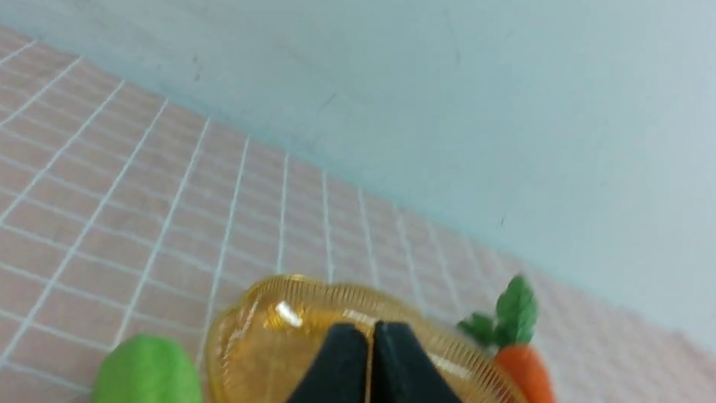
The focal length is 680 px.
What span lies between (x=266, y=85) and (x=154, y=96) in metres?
0.123

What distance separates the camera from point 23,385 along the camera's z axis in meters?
0.331

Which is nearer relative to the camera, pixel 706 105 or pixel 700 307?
pixel 706 105

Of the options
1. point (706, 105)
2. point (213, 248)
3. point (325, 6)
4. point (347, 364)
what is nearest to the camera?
point (347, 364)

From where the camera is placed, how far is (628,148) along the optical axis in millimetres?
775

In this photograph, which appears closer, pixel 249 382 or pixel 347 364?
pixel 347 364

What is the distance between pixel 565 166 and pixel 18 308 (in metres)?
0.593

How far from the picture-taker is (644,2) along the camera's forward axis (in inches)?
27.78

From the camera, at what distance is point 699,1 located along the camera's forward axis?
70.6 cm

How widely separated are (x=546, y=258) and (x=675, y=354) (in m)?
0.224

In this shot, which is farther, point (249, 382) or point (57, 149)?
point (57, 149)

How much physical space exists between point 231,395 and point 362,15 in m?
0.444

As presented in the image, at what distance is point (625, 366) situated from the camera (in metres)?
0.758

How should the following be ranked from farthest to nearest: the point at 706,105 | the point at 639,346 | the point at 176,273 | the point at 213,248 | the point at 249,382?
the point at 639,346 > the point at 706,105 > the point at 213,248 > the point at 176,273 > the point at 249,382

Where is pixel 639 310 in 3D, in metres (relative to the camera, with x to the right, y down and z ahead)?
(0.357, 0.138, 0.870)

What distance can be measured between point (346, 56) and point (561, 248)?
350 millimetres

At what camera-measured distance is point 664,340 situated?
901 millimetres

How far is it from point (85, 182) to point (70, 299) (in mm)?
144

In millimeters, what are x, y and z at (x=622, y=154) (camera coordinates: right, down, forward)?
(300, -53, 777)

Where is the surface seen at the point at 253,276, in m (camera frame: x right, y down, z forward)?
(-0.079, 0.058, 0.521)

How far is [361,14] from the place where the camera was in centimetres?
69.9

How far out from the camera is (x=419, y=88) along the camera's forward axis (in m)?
0.734

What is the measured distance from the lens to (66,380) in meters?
0.347
